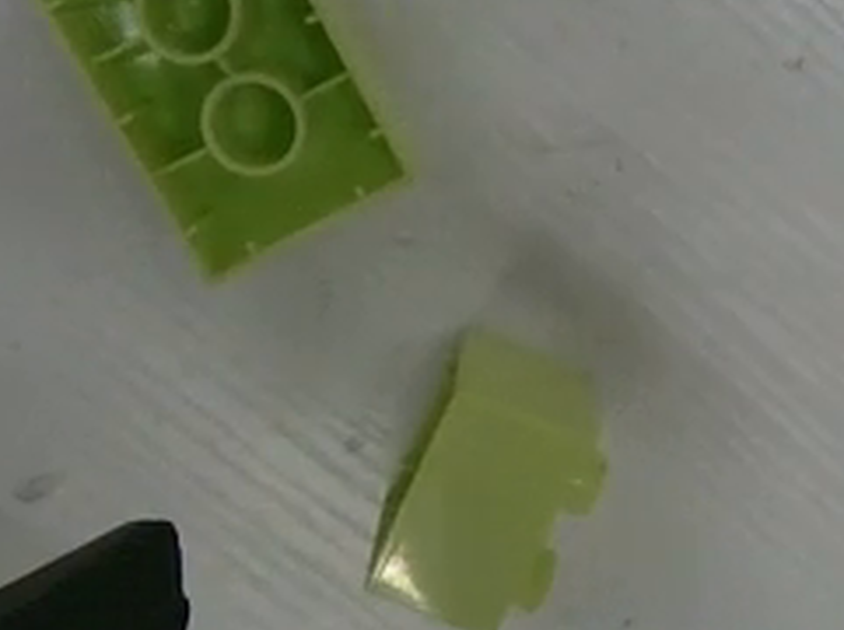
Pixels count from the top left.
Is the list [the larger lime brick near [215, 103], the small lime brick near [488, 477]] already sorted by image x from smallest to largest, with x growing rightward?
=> yes
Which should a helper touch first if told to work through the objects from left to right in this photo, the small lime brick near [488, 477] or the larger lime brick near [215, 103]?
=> the larger lime brick
